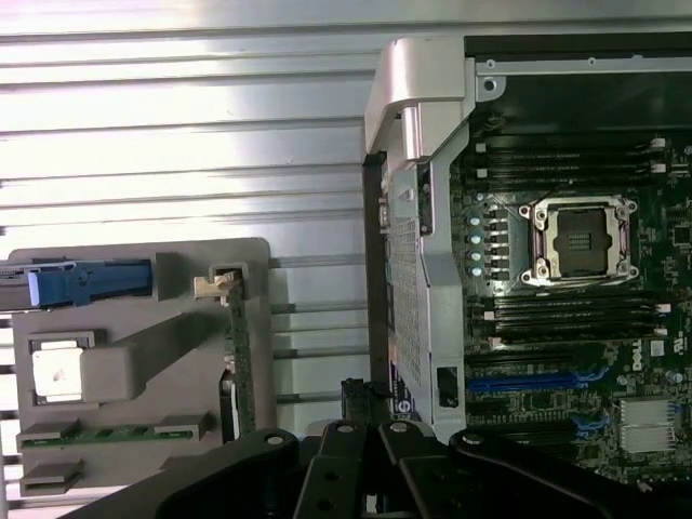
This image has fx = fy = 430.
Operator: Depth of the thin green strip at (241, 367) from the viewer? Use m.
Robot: 0.302 m, roughly.
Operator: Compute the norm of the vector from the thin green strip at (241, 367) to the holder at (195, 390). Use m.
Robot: They're about 0.093 m apart.
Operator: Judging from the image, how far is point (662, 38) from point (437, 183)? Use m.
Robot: It's about 0.126 m.
